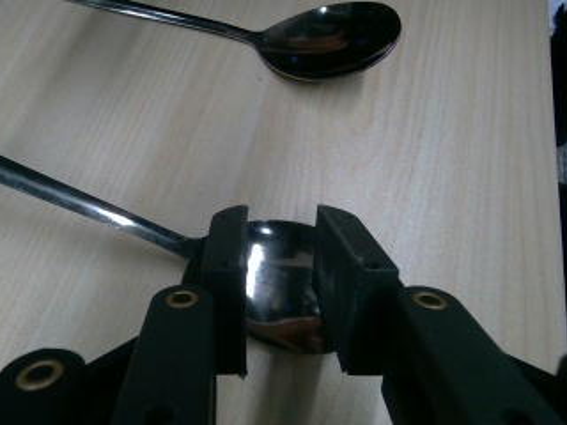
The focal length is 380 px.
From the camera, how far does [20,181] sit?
0.08 meters

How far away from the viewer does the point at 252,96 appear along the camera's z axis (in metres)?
0.14

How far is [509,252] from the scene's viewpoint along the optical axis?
126mm

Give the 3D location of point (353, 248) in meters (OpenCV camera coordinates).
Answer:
(0.014, 0.007, 0.079)

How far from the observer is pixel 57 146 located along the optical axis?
122 millimetres

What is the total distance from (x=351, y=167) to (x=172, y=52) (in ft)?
0.26

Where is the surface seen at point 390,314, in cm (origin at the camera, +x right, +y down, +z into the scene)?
(2.0, 1.9, 7.4)

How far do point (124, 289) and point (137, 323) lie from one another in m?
0.01

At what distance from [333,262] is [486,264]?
0.06 m

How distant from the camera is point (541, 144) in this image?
0.14m

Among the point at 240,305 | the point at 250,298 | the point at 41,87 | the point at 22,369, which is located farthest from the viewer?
the point at 41,87

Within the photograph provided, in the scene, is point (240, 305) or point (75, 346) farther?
point (75, 346)

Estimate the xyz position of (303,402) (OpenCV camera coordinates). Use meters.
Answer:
(0.005, 0.050, 0.102)

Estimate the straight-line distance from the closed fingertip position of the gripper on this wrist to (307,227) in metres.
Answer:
0.01

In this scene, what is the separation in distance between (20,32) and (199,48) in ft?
0.23

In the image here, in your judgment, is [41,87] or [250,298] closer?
[250,298]

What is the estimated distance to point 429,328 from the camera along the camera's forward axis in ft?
0.21

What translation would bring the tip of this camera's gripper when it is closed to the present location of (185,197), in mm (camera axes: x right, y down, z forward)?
(-31, -11, 7)

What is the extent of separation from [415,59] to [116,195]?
0.404 ft

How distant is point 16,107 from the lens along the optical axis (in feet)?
0.41

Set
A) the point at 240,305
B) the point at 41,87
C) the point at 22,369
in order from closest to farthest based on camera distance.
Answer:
1. the point at 22,369
2. the point at 240,305
3. the point at 41,87

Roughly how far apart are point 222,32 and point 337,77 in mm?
51

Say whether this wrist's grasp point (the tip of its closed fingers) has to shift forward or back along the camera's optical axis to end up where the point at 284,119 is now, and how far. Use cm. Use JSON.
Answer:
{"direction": "forward", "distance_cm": 2.3}

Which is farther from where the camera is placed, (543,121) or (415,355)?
(543,121)

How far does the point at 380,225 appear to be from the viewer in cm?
12.5

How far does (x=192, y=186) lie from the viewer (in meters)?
0.12

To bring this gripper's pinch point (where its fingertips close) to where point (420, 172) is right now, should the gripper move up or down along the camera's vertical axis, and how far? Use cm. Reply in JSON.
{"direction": "up", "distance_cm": 2.0}
